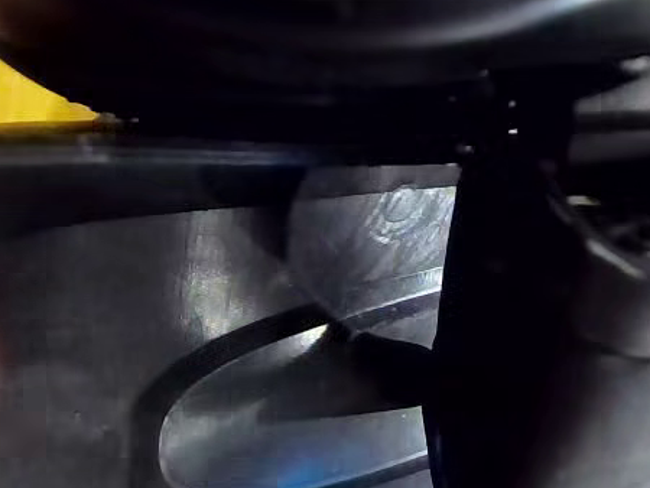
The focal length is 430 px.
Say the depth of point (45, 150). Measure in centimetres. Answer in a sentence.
The depth is 6.7 cm.
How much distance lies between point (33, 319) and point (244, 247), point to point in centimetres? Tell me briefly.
Approximately 3.9 cm.
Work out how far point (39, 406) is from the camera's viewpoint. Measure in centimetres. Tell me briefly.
8.6 cm or so.
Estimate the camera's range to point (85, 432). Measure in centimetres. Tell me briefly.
9.0 cm or so.
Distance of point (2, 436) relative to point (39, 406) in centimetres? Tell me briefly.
About 0.8 cm apart.
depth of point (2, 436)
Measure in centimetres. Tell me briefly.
Approximately 8.5 cm.
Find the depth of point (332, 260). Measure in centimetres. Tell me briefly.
Somewhere near 9.5 cm.
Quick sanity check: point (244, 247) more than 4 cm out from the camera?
yes
